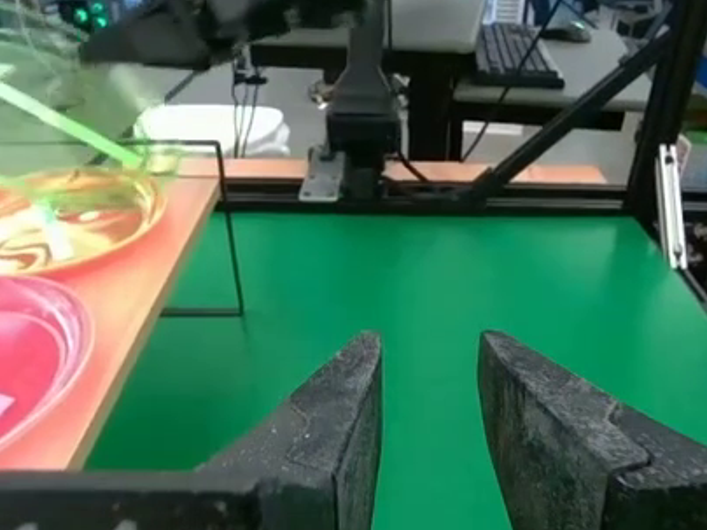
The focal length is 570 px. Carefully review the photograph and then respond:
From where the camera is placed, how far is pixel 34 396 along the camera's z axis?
0.286 m

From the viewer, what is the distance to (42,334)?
1.059ft

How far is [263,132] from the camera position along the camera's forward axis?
1.576m

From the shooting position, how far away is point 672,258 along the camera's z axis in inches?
25.19

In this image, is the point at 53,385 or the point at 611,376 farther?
the point at 611,376

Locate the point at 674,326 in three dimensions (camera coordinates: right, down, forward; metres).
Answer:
(0.317, 0.060, 0.542)

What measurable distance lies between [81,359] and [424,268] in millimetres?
402

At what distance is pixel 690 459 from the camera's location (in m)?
0.059

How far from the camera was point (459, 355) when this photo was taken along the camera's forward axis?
0.519 meters

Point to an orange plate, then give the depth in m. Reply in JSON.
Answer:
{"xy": [44, 223], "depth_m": 0.411}

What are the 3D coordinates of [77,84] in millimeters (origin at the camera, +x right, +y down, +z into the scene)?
(-193, -127, 404)

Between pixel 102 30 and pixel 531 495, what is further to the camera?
pixel 102 30

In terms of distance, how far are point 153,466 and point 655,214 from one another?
633mm

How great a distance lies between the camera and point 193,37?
15.08 inches

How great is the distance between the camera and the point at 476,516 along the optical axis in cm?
38.4

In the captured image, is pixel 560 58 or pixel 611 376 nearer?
pixel 611 376

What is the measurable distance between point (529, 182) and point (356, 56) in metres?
0.300

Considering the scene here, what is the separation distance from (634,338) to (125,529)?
0.572 m
